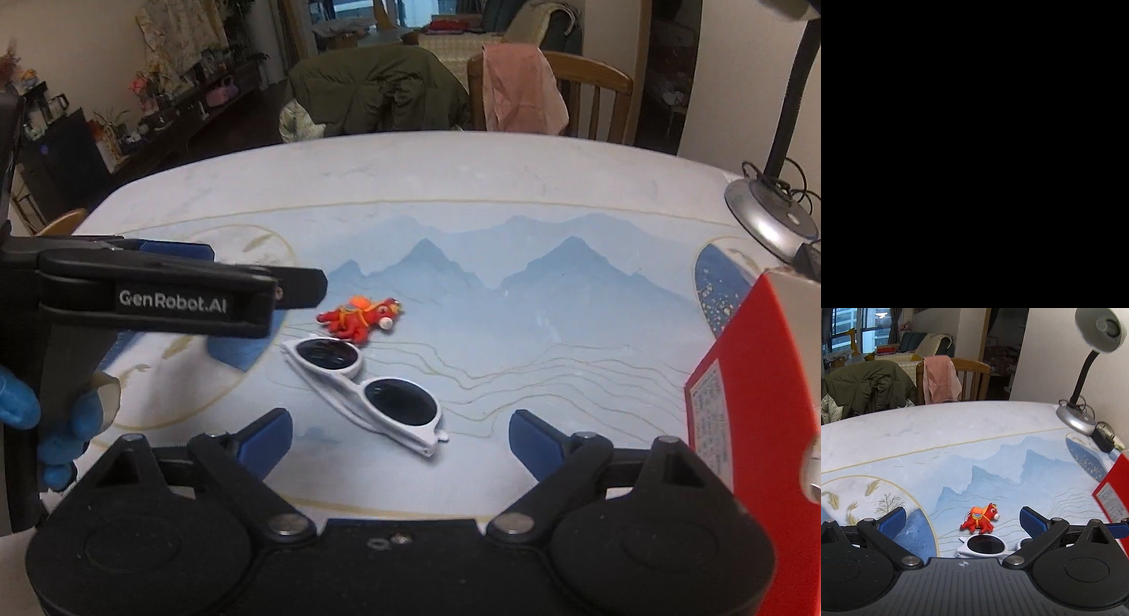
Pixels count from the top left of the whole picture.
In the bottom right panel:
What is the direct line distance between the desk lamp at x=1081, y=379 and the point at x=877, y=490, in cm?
66.1 cm

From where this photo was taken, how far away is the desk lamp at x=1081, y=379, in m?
0.485 m

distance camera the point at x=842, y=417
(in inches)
31.9 in

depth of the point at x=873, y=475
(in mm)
246 mm

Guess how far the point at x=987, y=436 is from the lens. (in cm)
37.3 cm

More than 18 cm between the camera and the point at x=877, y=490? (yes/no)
Yes

